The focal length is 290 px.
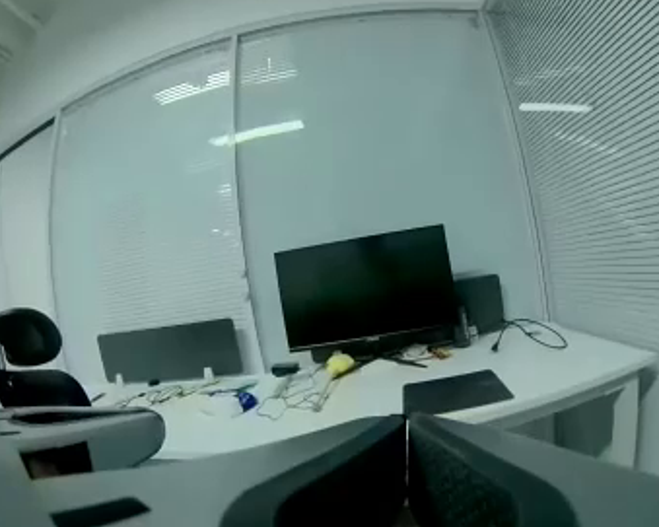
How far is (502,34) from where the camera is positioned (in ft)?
3.48

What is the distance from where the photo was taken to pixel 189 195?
131.6 centimetres

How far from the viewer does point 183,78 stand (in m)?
1.37

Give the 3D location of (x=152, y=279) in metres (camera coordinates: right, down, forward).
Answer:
(-0.822, 0.063, 1.335)

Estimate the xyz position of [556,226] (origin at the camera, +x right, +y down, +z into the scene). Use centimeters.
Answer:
(89.3, -16.4, 93.6)

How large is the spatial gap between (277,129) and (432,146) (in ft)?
2.24

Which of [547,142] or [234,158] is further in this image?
[234,158]

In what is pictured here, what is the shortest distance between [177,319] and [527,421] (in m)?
1.38

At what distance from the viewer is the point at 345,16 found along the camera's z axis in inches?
49.84

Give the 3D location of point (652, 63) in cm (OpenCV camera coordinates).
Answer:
(75.4, -54.2, 36.7)

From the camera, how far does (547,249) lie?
1.02 meters

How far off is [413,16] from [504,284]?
4.667 ft

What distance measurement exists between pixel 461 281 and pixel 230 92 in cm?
134.8

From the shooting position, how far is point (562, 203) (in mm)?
876

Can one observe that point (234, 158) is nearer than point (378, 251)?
No

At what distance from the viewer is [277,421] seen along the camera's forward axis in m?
0.71

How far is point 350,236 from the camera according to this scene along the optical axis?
3.919 feet

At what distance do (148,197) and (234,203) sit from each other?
18.47 inches

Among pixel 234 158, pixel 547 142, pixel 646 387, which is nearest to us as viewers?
pixel 646 387

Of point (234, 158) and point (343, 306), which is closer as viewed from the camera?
point (343, 306)

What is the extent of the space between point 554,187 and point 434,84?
0.72m

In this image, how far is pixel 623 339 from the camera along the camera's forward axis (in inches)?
23.87

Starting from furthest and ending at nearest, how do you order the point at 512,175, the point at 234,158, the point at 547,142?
the point at 234,158, the point at 512,175, the point at 547,142
